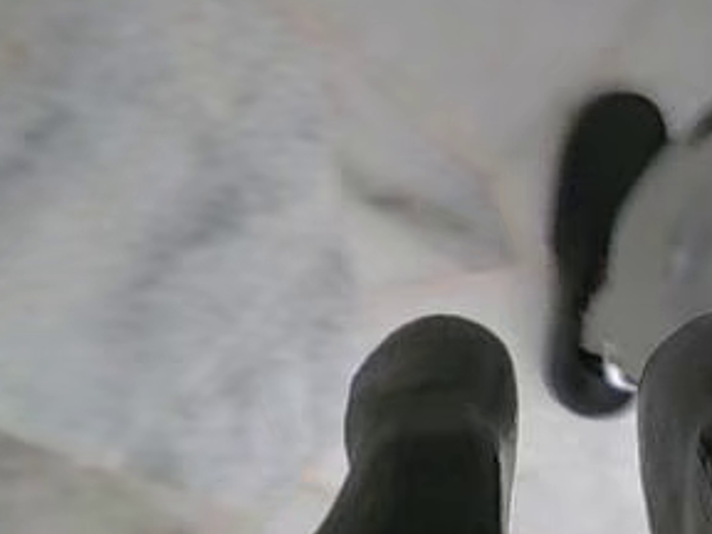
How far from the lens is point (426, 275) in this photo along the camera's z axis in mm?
615

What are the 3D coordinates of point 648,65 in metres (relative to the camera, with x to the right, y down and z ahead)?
(0.173, -0.119, 0.572)

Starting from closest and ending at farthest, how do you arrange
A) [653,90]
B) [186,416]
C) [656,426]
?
[656,426] < [653,90] < [186,416]

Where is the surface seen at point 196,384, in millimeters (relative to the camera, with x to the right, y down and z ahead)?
(-100, 77, 652)

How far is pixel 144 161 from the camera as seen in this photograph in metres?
0.63

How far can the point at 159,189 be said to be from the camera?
63.4cm

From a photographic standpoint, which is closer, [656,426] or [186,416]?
[656,426]

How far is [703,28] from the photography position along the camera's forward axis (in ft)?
1.85

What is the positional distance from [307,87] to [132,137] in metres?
0.11

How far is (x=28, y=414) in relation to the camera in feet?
2.21

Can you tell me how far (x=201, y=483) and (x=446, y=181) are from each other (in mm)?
256

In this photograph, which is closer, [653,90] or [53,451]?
[653,90]

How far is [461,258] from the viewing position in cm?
61.0

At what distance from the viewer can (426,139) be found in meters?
0.60

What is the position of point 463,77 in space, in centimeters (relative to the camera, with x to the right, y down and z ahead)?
(6.5, -11.1, 59.2)

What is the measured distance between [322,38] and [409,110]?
0.07 m

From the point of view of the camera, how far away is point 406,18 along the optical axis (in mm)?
591

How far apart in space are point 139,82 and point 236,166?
0.07 meters

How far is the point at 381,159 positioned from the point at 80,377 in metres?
0.24

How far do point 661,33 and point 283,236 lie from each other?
25.9 centimetres

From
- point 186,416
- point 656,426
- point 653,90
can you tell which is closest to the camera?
point 656,426

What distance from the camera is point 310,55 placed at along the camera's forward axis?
60.4 centimetres

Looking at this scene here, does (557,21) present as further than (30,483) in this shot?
No
